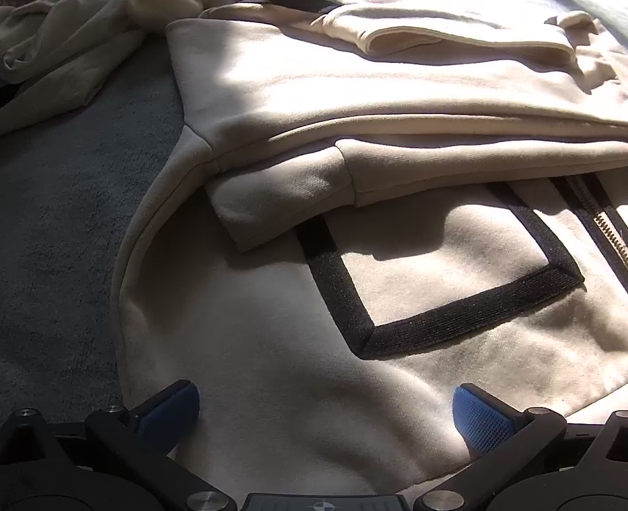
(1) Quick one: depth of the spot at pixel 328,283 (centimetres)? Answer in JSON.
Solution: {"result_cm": 17.9}
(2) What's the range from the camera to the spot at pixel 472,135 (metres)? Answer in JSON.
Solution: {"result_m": 0.207}
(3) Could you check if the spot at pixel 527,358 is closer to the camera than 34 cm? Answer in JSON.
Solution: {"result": true}
